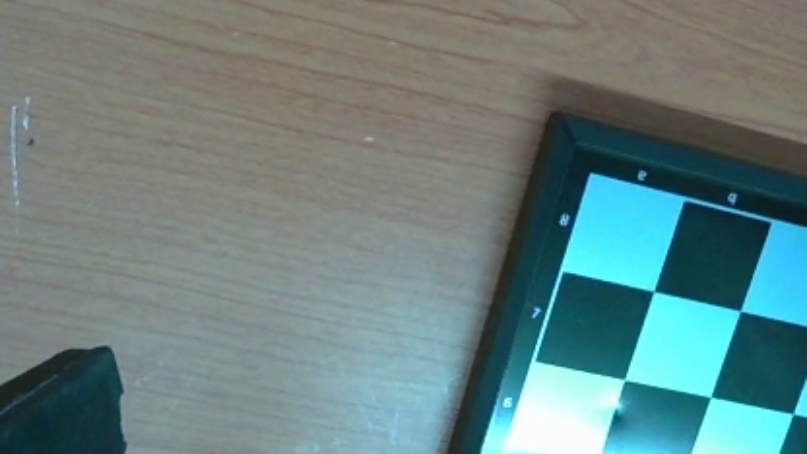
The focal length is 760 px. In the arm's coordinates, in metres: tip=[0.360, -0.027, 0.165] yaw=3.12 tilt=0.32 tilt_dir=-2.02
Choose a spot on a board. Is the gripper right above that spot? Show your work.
Board: pixel (635, 439)
Going straight down, the gripper lands at: (407, 161)
Offset right in the image ≈ 0.074 m
Offset up in the image ≈ -0.093 m
Image right, in the arm's axes = (cos(yaw), sin(yaw)) = (cos(3.12), sin(3.12)) = (-1.000, 0.022)
Image up, in the arm's axes = (-sin(yaw), cos(yaw)) = (-0.022, -1.000)
Move = offset right · image right + offset up · image up = 0.074 · (-1.000, 0.022) + (-0.093) · (-0.022, -1.000) = (-0.072, 0.095) m
Goal = tip + move = (0.360, -0.027) + (-0.072, 0.095) = (0.288, 0.068) m
Length of the move = √((-0.072)² + 0.095²) = 0.119 m
Lined up (within 0.02 m)? 0.119 ≥ 0.02, so no
